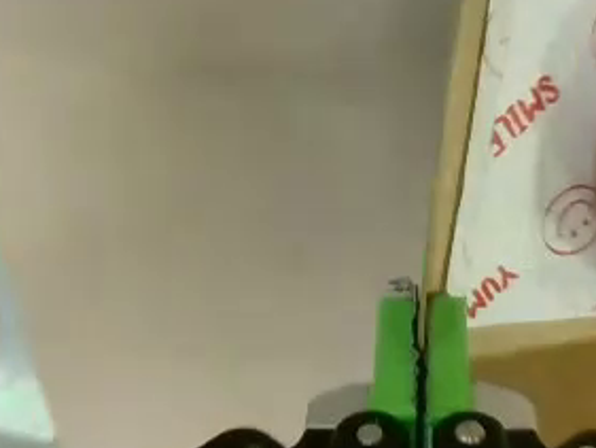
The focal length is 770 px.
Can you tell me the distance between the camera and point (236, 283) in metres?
0.35

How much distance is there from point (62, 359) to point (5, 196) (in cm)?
9.9

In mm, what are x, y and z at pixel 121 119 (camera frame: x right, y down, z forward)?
(-77, -44, 326)

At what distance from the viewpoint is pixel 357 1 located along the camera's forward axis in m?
0.28

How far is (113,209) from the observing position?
34.9cm

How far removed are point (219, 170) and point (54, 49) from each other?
9.0cm

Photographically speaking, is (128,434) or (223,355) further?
(128,434)

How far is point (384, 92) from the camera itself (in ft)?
0.96

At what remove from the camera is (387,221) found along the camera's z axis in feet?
1.05

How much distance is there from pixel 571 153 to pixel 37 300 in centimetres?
30.4

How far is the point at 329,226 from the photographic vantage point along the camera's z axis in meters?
0.33

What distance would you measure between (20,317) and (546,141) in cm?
32.0

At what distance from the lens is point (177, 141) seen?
0.33 metres

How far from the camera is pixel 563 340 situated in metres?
0.20

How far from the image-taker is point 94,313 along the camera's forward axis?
38.4 cm

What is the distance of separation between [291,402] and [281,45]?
0.18 m

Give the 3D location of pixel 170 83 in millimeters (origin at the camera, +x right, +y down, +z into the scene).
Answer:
(-53, -57, 312)

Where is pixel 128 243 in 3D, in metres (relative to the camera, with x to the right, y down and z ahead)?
(-0.080, 0.010, 0.357)

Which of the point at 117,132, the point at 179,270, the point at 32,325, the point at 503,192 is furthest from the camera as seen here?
the point at 32,325

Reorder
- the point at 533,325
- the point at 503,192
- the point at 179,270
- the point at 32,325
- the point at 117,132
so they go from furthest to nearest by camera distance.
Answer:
the point at 32,325 > the point at 179,270 > the point at 117,132 > the point at 533,325 > the point at 503,192

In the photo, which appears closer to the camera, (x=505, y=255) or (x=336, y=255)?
(x=505, y=255)

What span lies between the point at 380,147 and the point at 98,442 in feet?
0.84
